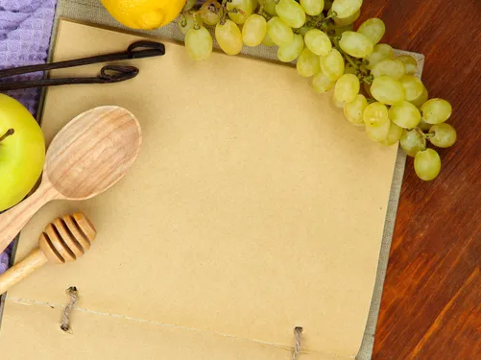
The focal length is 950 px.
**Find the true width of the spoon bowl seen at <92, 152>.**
~4.9cm.

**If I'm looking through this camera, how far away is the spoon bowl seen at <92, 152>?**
~62.0cm.

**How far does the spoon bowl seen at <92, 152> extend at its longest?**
~7.0cm.

